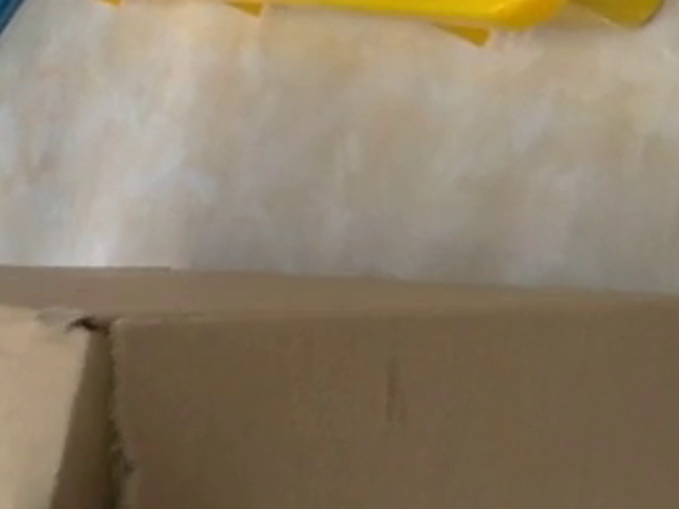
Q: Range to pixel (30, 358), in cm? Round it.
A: 15 centimetres
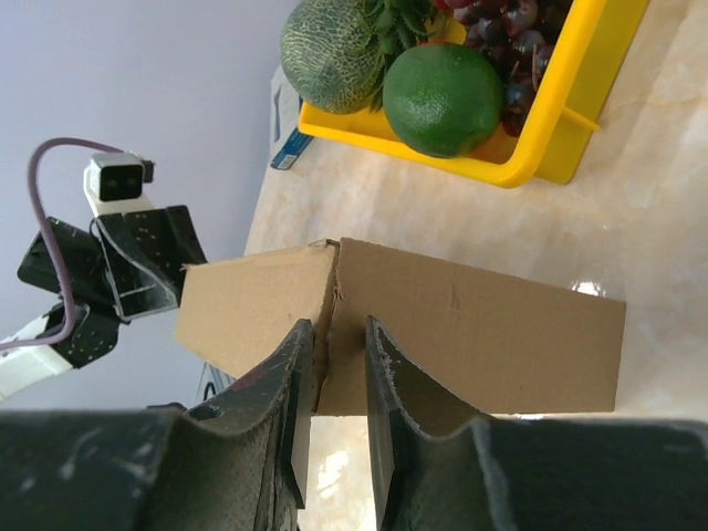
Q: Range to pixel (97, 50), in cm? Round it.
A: 69 centimetres
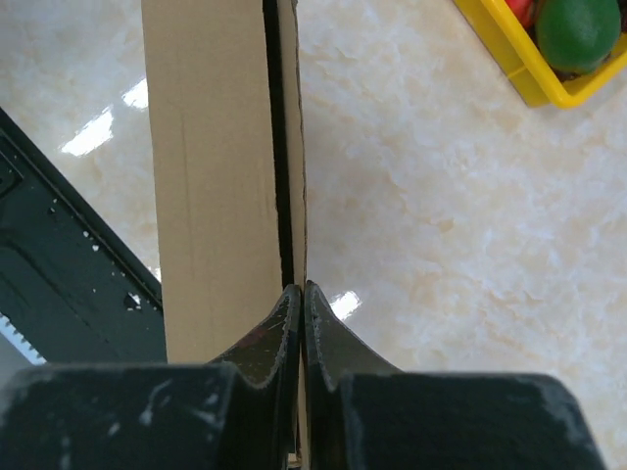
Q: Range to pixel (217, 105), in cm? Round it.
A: 18 centimetres
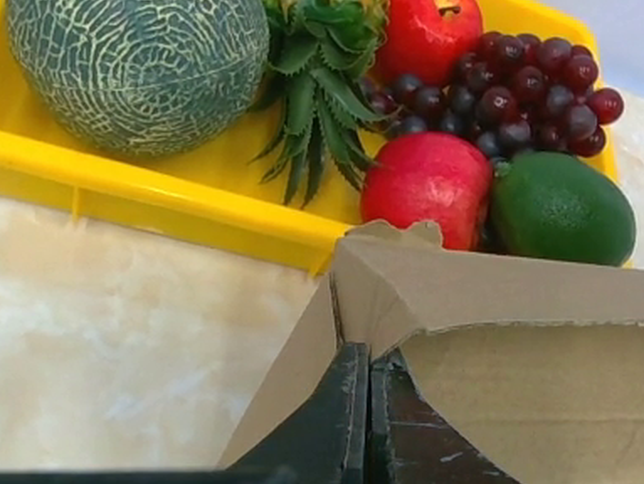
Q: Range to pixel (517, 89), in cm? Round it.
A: 38 centimetres
